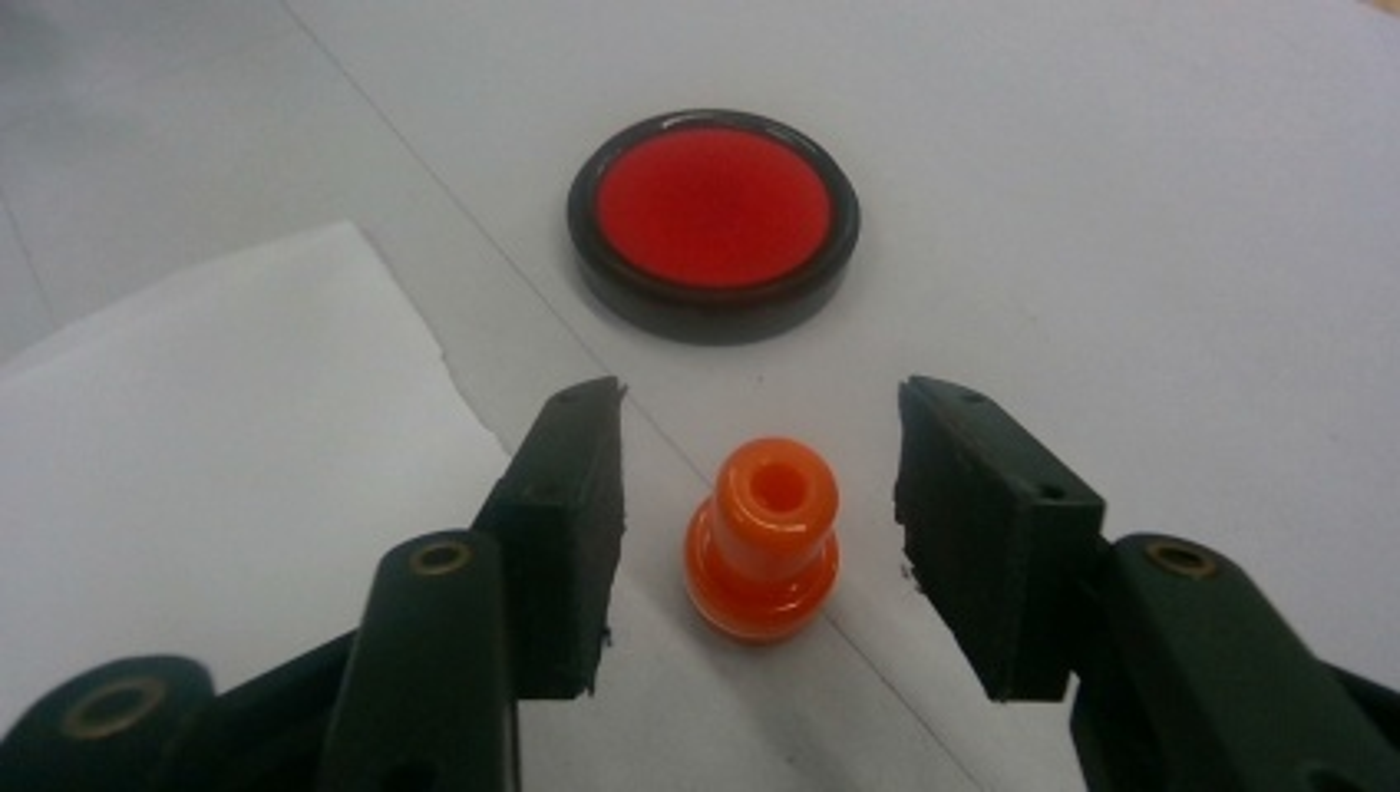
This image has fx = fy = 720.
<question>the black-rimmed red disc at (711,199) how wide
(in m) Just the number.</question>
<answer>0.065</answer>
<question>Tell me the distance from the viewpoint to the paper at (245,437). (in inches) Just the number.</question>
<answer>5.7</answer>
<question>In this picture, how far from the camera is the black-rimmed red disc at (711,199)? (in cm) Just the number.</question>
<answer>17.0</answer>
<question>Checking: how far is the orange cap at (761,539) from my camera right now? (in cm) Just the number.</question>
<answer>8.9</answer>
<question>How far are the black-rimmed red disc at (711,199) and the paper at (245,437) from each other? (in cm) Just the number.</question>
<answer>11.3</answer>
